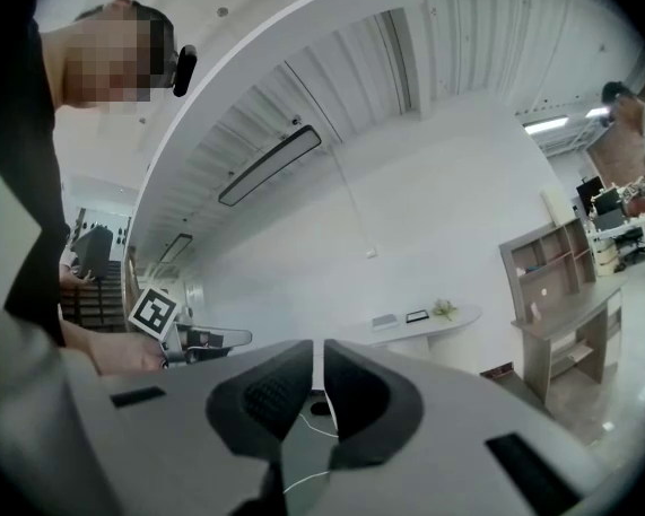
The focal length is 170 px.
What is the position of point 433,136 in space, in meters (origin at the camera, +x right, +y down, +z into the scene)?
(1.119, -1.214, 1.322)

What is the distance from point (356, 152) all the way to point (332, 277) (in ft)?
4.536

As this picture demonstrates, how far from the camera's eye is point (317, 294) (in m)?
1.715

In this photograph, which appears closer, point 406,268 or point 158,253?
point 406,268

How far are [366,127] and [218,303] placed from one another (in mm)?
3364

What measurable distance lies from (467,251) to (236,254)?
281.5 centimetres

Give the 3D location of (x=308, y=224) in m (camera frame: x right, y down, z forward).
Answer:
(-0.150, -0.380, 1.874)

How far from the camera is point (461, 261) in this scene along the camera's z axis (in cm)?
115.5

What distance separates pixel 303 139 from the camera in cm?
121.1

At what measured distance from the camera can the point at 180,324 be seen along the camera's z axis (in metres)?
0.207

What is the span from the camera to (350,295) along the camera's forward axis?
155.5cm

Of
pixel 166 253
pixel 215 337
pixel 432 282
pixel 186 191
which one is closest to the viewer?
pixel 215 337

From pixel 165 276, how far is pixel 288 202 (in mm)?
4245

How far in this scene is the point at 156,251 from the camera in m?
2.736

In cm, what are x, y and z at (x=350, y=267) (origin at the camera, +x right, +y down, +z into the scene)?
(26.6, 8.5, 158.8)

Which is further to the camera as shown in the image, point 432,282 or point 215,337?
point 432,282

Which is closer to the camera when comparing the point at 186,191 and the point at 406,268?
the point at 406,268

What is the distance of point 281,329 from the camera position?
1.884m

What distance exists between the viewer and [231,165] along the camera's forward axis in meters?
1.693

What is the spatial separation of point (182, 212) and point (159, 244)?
4.096ft

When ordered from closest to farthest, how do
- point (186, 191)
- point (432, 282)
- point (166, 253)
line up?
point (432, 282)
point (186, 191)
point (166, 253)

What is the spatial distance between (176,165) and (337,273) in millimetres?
1860

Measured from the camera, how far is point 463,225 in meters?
1.168
